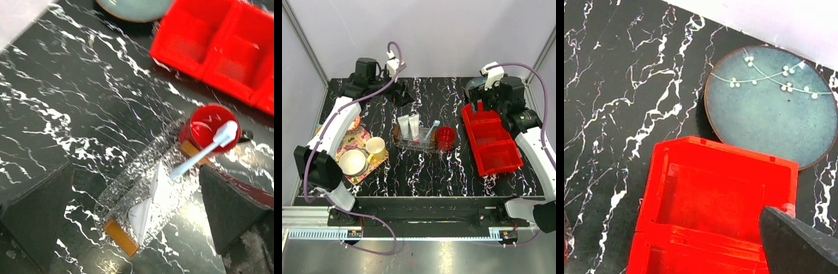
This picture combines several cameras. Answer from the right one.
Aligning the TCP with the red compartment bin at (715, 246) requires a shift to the right.
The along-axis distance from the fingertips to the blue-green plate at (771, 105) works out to 33.7 centimeters.
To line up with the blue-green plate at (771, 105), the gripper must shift right.
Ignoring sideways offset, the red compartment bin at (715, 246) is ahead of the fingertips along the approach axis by 9.6 centimeters.
